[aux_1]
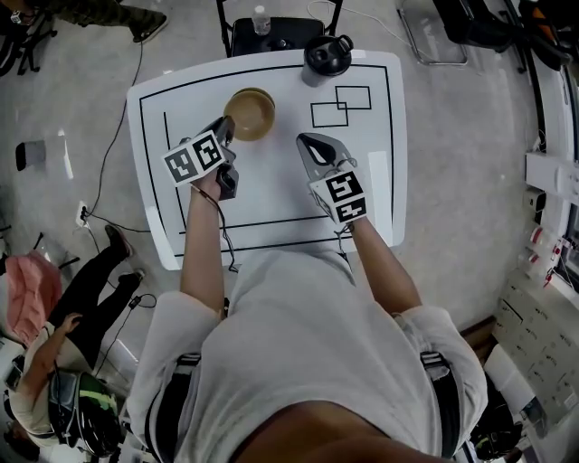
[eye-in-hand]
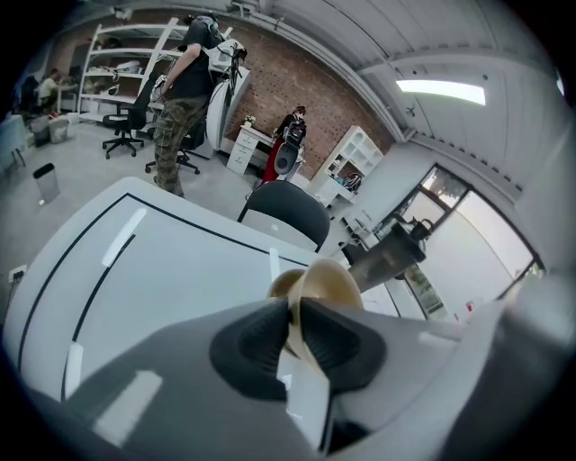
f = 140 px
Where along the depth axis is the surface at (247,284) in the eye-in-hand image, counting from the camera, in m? about 0.19 m
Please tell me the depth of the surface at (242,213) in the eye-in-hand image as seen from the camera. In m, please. about 0.62 m
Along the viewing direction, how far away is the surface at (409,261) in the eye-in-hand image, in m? about 0.20 m
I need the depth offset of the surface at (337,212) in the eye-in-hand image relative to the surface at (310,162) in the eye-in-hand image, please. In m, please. about 0.58 m
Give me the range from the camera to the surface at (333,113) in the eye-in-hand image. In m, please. about 2.15 m
